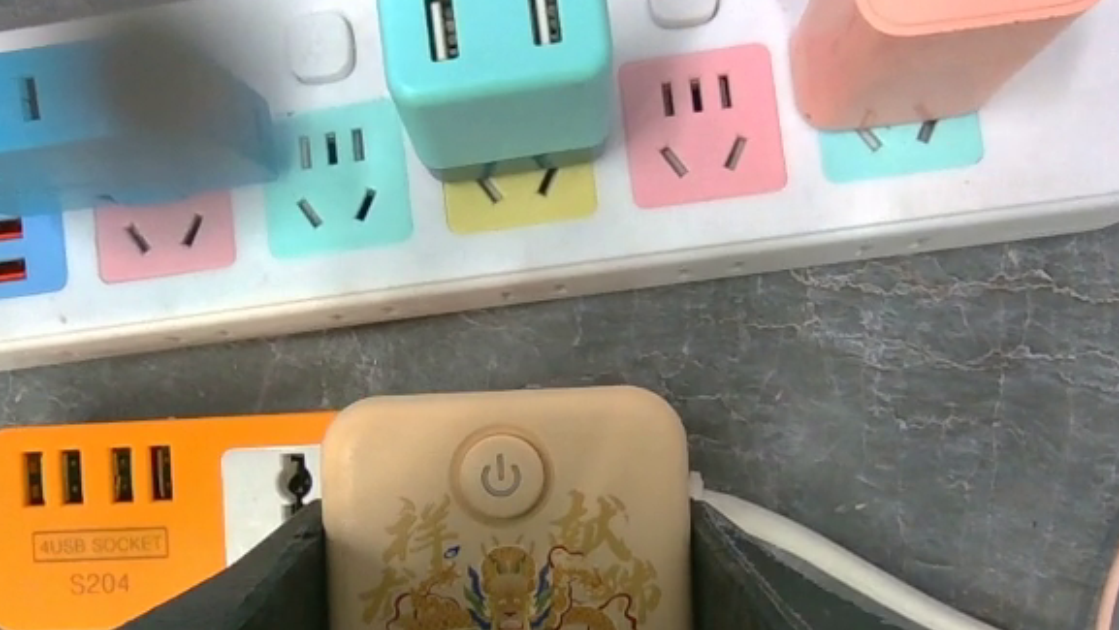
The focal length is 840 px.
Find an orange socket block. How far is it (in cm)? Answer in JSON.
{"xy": [924, 28], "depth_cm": 14.0}
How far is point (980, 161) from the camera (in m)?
0.179
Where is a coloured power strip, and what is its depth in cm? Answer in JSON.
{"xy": [718, 192], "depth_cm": 18.4}
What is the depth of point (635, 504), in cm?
12.4
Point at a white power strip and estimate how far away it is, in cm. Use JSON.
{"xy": [1085, 128], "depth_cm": 17.7}
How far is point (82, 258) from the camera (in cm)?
19.6
